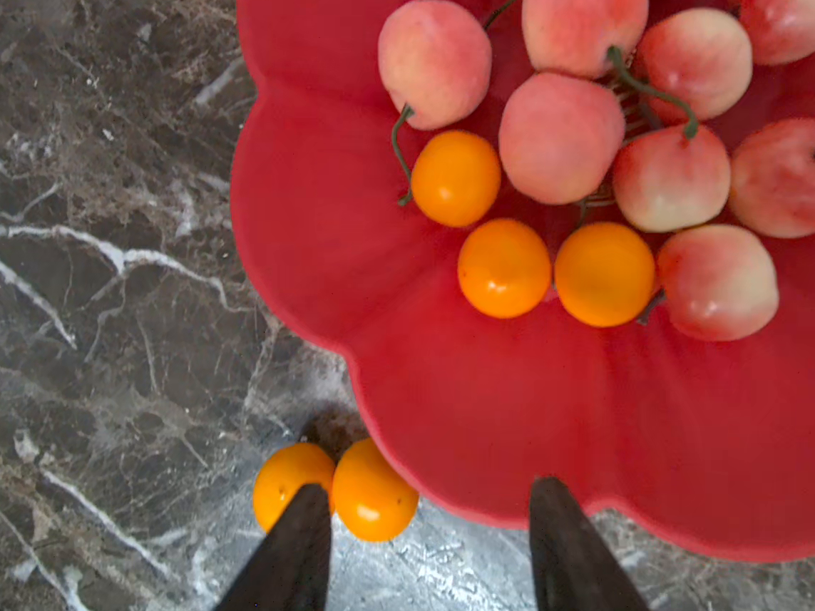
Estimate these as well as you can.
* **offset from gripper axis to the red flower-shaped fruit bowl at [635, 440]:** right: 2.5 in and down: 1.2 in
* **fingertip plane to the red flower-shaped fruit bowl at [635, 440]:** 1.8 in
